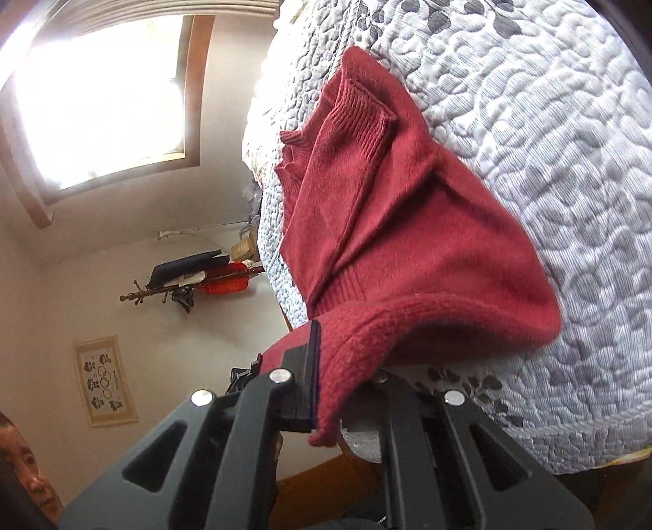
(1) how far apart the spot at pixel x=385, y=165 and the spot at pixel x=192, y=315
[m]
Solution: 2.42 m
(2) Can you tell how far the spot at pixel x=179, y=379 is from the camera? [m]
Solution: 1.85 m
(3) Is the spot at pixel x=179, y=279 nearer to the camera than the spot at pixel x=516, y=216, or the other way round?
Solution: the spot at pixel x=516, y=216
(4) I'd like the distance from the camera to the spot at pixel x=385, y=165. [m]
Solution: 0.23 m
